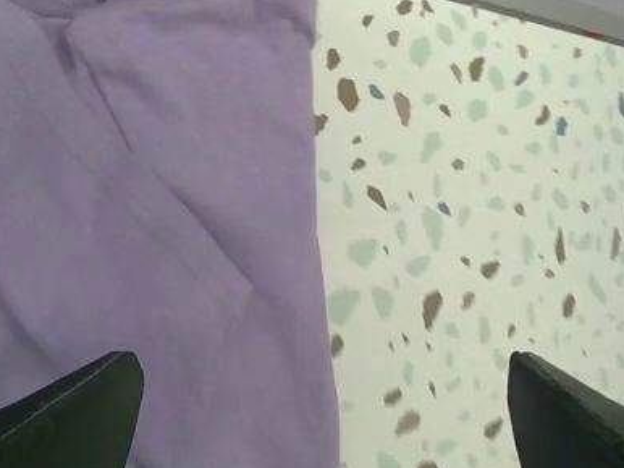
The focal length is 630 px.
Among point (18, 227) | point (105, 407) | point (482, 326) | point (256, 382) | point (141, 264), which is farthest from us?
point (482, 326)

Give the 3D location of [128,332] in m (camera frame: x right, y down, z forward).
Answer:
(-0.082, 0.044, 0.287)

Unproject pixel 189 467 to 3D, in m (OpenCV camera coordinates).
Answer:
(-0.057, 0.110, 0.298)

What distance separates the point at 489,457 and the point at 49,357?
0.930ft

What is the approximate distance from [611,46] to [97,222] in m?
0.433

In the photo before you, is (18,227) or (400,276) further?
(400,276)

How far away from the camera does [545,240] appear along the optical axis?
44.9cm

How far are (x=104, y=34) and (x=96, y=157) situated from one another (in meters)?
0.052

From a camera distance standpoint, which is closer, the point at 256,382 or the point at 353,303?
the point at 256,382

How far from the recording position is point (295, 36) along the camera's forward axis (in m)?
0.327

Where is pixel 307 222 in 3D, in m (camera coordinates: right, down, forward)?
(-0.002, -0.006, 0.340)

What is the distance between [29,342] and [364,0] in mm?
254

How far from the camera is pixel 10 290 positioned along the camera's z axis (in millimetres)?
263

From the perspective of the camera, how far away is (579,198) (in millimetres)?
473

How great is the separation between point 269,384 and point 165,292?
2.86 inches

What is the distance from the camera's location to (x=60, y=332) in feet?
0.890

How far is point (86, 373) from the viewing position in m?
0.126

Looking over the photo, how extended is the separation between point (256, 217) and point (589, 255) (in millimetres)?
290

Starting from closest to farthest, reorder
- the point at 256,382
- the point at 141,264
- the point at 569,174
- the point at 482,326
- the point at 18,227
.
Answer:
the point at 18,227
the point at 141,264
the point at 256,382
the point at 482,326
the point at 569,174

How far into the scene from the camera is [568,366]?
45.7cm

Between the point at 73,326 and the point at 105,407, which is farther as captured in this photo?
the point at 73,326

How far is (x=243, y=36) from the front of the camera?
12.58 inches

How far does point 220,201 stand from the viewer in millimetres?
313
